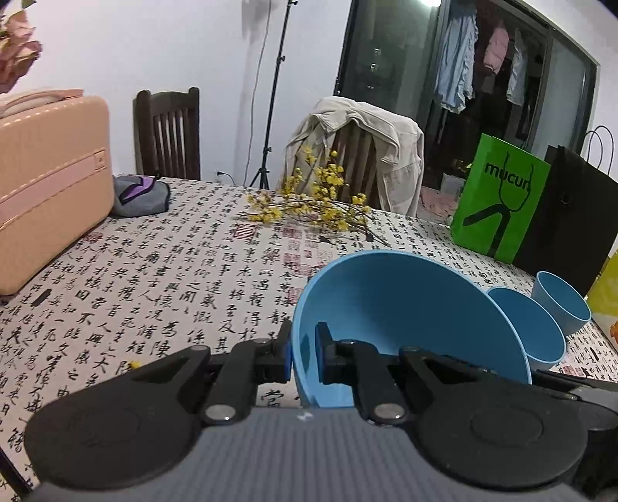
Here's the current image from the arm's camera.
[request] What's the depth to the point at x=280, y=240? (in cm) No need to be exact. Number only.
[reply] 51
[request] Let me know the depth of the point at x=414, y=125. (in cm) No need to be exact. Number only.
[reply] 114
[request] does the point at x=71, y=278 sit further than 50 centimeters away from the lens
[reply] no
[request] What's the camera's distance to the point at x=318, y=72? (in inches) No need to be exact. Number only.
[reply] 62
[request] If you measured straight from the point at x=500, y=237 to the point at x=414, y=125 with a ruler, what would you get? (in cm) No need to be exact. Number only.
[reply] 78
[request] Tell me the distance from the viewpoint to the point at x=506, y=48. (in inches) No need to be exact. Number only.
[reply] 66
